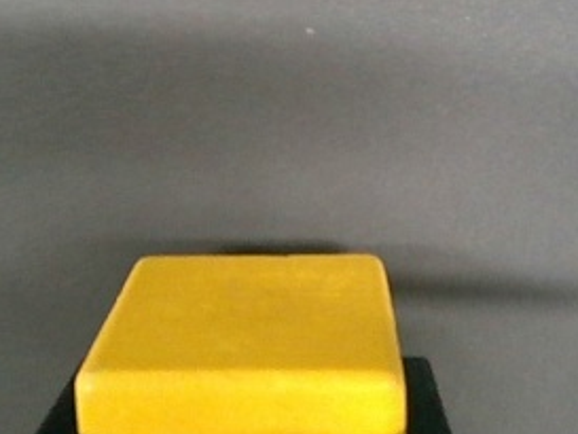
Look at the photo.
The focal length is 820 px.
(1) Quick one: point (157, 358) nearer the lens than point (178, 225)? (yes/no)
Solution: Yes
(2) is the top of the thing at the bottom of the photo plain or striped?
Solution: plain
(3) Camera-to-block located at (240, 426) range? Use a full sentence.
Solution: The distance from the camera to the block located at (240, 426) comes out to 13.1cm.
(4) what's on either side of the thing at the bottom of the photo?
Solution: black parts, likely the gripper
(5) Tell me how far into the scene point (136, 170) sits, measured from the camera. Tell me briefly.
Solution: The depth at point (136, 170) is 17.4cm.
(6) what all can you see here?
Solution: a yellow block, black gripper parts, a grey surface
(7) I'd like the distance from the camera to point (564, 399). Tell me briefly.
Solution: The z-distance from the camera to point (564, 399) is 18.8cm.
